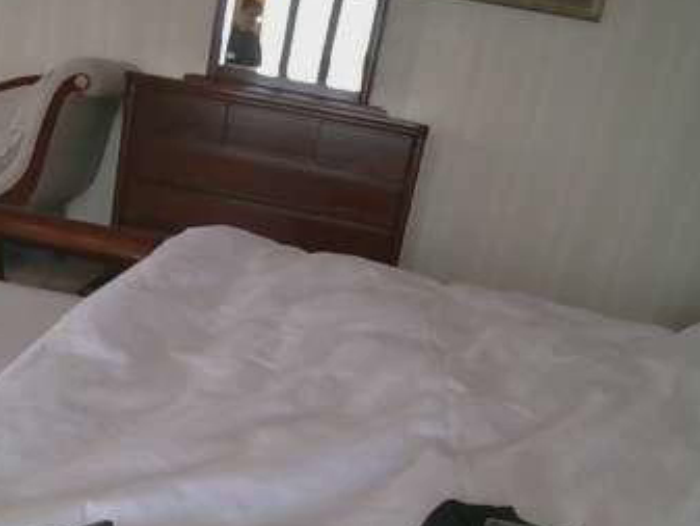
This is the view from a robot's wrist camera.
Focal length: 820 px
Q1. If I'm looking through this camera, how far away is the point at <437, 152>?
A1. Depth: 12.1 feet.

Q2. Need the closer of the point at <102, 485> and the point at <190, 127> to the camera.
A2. The point at <102, 485> is in front.

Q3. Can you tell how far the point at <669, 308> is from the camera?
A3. The camera is 12.6 feet from the point at <669, 308>.

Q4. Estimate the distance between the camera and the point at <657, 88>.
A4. Approximately 11.9 feet.

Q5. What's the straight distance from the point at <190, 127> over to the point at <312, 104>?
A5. That's roughly 1.6 feet.

